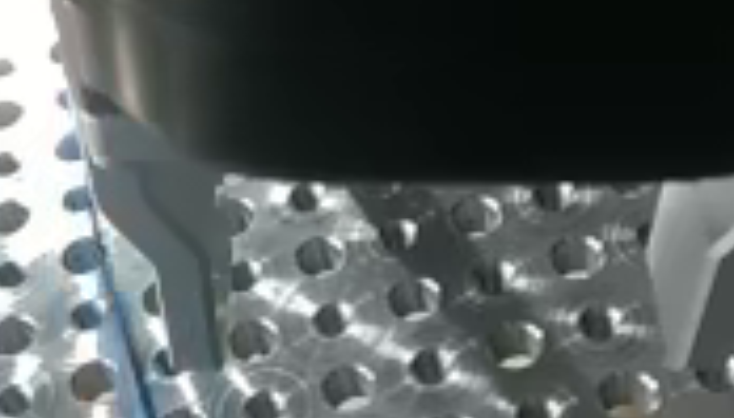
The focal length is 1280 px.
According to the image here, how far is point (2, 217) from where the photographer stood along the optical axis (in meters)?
0.247

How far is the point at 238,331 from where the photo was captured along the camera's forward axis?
0.220 metres

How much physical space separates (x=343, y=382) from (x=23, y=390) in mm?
57

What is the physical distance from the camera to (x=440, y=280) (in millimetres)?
219

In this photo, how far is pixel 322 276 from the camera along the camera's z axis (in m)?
0.224

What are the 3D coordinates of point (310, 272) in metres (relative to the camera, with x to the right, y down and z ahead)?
(-0.010, 0.011, 0.225)

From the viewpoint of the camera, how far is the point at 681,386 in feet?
0.652

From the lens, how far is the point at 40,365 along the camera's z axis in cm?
22.3

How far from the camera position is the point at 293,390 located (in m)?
0.211

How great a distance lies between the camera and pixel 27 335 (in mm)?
228

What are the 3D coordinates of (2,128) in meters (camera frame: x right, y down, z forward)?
(-0.074, -0.016, 0.261)

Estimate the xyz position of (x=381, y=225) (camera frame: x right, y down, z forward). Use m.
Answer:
(0.003, 0.003, 0.229)

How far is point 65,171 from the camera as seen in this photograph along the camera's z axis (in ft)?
0.823
